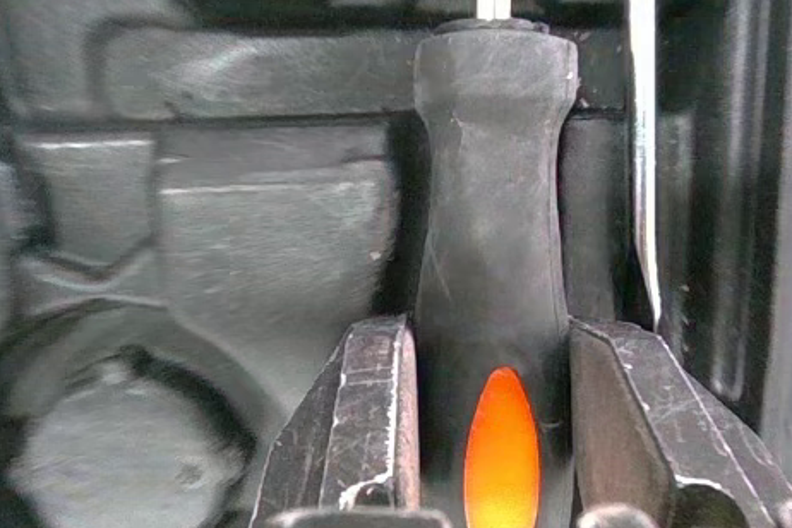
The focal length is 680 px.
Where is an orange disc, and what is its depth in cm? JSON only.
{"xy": [504, 448], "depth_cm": 9.3}
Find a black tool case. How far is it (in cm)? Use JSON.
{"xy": [165, 172], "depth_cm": 9.5}
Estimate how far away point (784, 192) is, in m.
0.10
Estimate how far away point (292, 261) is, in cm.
9.8
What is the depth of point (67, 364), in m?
0.10
